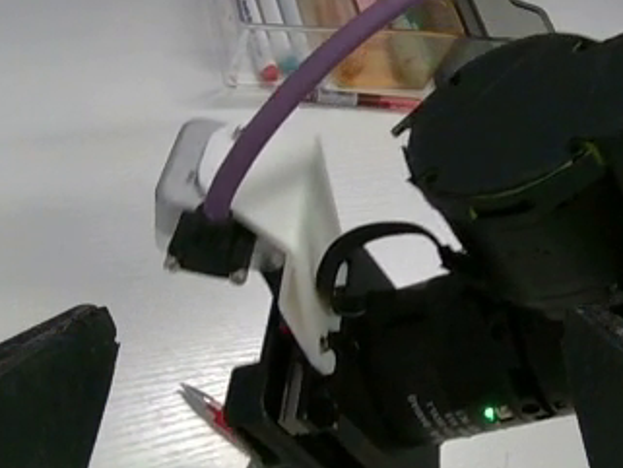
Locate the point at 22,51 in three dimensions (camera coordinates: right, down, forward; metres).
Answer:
(-0.182, -0.115, 0.492)

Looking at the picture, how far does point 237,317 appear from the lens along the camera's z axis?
44.0 cm

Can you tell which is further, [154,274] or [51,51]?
[51,51]

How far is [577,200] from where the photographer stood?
17.1 centimetres

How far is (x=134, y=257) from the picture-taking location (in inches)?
17.36

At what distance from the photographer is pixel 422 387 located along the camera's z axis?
24.2 centimetres

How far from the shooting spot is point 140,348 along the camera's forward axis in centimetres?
41.5

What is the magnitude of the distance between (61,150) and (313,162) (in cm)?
27.3

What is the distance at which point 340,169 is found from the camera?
516 millimetres

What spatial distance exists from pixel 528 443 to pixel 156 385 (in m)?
0.221

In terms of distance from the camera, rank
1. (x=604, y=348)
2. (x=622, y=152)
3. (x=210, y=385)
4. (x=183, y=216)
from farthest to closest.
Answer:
(x=210, y=385) → (x=183, y=216) → (x=622, y=152) → (x=604, y=348)

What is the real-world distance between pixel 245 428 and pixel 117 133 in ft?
0.957

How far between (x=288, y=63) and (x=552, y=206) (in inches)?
14.98

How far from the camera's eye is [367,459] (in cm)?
25.0

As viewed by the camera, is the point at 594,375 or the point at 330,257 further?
the point at 330,257

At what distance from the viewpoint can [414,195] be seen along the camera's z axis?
52.2 centimetres

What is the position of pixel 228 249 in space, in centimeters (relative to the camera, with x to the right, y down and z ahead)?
(-2.3, 0.4, 21.8)

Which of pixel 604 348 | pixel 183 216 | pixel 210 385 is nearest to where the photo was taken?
pixel 604 348

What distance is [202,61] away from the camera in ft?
1.738

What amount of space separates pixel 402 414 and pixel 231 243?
0.083 m

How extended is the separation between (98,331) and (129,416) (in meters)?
0.265

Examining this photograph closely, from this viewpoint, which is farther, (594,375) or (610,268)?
(610,268)

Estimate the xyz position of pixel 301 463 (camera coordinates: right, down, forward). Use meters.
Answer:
(-0.003, 0.075, 0.248)
